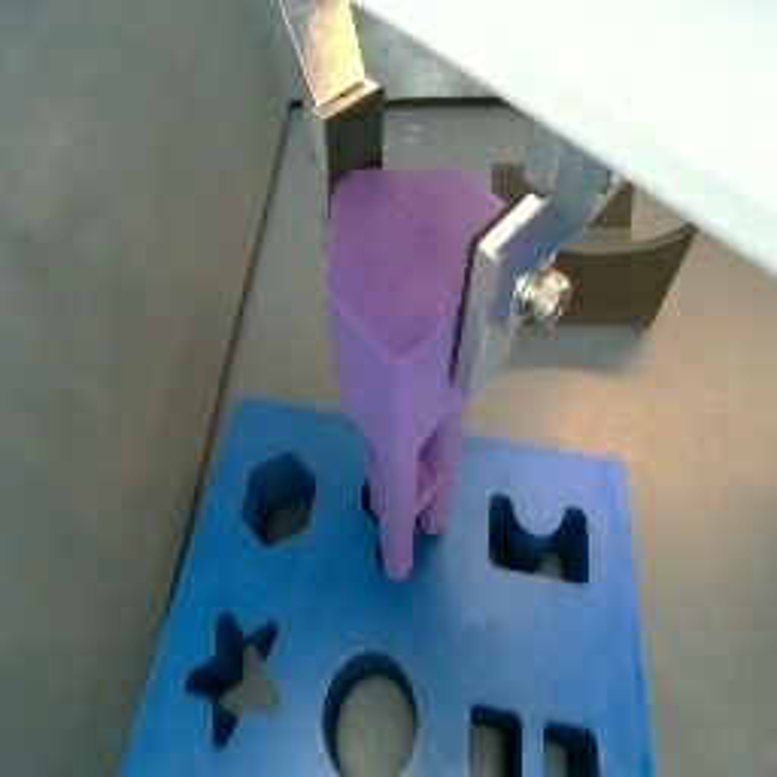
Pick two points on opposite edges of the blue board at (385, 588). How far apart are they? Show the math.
Physical size ~ 23.1 cm
Edge pixels: (177, 588), (632, 588)
Apparent size = 632 - 177 = 455 px
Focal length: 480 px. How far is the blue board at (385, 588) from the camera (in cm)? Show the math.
Depth = focal length * physical size / apparent size = 480 * 23.1 / 455 = 24.4 cm
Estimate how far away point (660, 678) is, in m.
0.262
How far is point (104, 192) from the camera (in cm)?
32.1
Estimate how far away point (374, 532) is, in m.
0.254
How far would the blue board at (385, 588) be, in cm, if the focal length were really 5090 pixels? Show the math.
Depth = focal length * physical size / apparent size = 5090 * 23.1 / 455 = 258.4 cm
